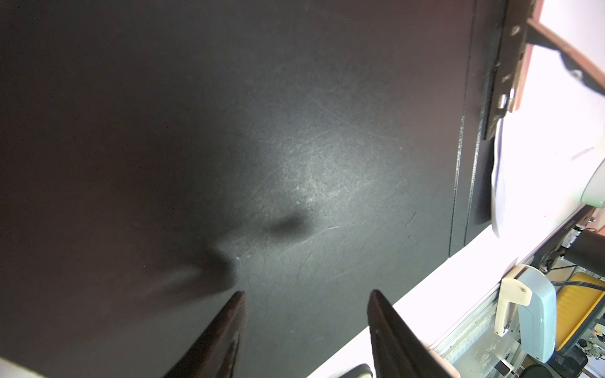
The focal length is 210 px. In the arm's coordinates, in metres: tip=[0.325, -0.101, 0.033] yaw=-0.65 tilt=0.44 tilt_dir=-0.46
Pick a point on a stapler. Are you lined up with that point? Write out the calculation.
Stapler: at (528, 292)
Going straight down, the gripper lands at: (284, 273)
Offset right in the image ≈ 0.362 m
Offset up in the image ≈ -0.162 m
Image right, in the arm's axes = (cos(yaw), sin(yaw)) = (cos(-0.65), sin(-0.65)) = (0.796, -0.605)
Image up, in the arm's axes = (-sin(yaw), cos(yaw)) = (0.605, 0.796)
Move = offset right · image right + offset up · image up = 0.362 · (0.796, -0.605) + (-0.162) · (0.605, 0.796) = (0.190, -0.348) m
Target = tip + move = (0.325, -0.101) + (0.190, -0.348) = (0.515, -0.449) m
Distance to move = √(0.190² + (-0.348)²) = 0.396 m
Lined up (within 0.02 m)? 0.396 ≥ 0.02, so no
